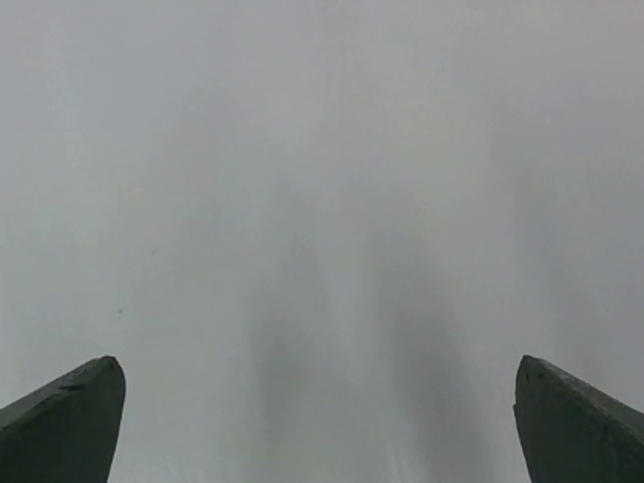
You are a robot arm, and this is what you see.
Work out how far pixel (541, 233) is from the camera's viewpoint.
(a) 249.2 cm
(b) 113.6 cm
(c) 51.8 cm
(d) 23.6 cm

(d)

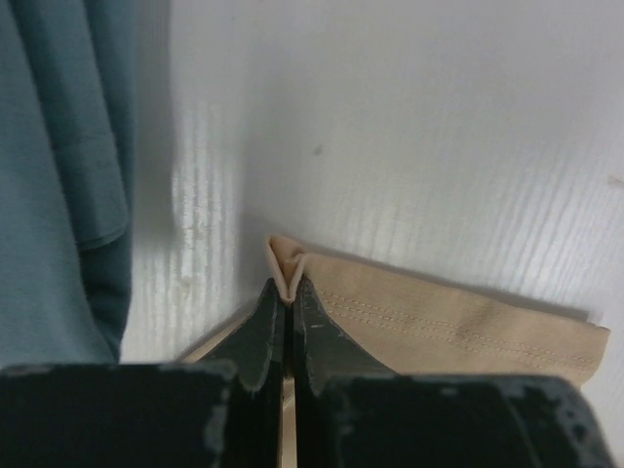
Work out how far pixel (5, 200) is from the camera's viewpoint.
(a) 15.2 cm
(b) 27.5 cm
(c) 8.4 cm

(c)

